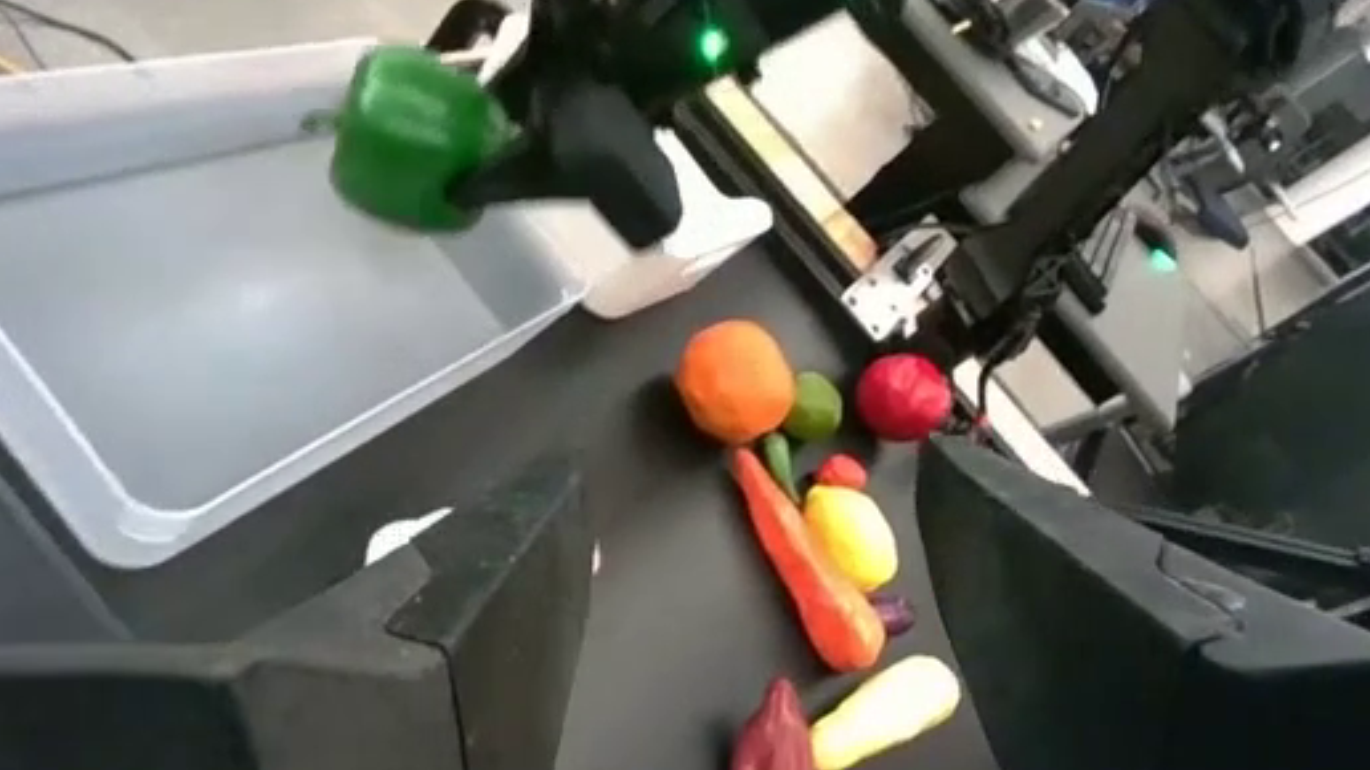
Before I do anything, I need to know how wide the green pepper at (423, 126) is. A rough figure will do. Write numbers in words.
six centimetres

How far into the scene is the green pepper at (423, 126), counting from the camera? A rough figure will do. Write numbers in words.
thirty-seven centimetres

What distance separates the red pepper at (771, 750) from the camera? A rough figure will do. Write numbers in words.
forty-one centimetres

